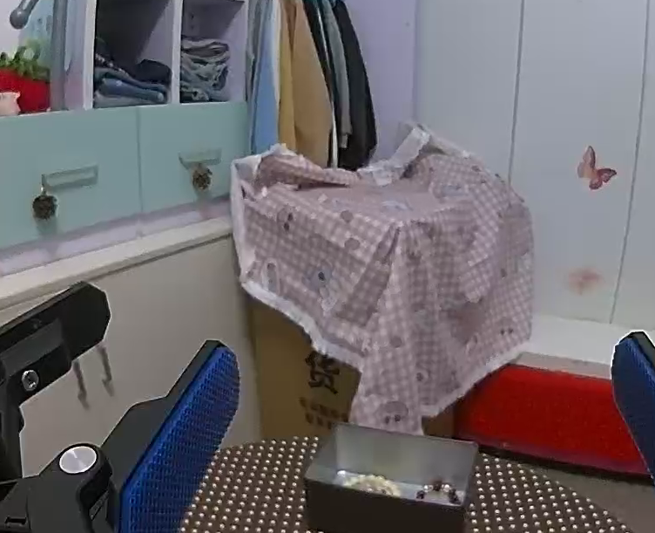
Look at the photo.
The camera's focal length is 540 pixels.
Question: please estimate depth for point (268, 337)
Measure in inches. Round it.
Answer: 54 inches

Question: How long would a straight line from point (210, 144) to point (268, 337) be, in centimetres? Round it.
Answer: 51 centimetres

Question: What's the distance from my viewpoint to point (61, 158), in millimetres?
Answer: 973 millimetres

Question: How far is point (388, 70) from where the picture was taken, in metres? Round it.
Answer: 1.70 metres

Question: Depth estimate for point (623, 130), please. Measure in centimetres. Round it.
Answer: 141 centimetres

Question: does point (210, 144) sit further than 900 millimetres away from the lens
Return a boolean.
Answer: true

